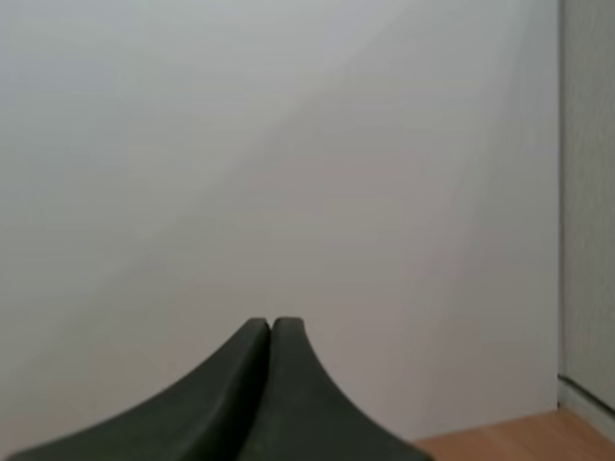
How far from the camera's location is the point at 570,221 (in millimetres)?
545

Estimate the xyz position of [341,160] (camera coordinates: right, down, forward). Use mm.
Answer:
(36, -75, 498)

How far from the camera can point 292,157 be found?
19.25 inches

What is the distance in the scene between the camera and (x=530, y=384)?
0.588 meters

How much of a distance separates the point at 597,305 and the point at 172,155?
49.4cm

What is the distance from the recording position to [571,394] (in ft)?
1.932

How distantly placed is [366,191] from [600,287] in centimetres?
28.6

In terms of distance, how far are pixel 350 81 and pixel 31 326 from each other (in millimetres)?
401

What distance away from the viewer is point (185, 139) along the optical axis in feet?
1.537

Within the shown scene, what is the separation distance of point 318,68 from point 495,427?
1.584 ft

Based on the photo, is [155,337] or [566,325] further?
[566,325]

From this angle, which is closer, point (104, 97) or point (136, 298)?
point (104, 97)

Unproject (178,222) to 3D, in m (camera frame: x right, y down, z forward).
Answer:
(-0.129, -0.008, 0.482)

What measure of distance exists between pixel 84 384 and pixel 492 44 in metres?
0.561

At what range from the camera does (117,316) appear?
0.490 m

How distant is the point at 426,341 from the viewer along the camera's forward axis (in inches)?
21.74

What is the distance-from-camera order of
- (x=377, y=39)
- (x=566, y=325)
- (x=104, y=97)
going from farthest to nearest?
(x=566, y=325) → (x=377, y=39) → (x=104, y=97)

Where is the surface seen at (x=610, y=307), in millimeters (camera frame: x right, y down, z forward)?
(335, 85, 512)

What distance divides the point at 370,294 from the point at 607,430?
32.5 centimetres

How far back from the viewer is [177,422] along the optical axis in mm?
64

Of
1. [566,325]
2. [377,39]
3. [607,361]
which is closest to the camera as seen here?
[377,39]

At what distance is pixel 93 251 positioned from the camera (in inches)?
18.68

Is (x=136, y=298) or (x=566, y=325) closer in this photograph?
(x=136, y=298)
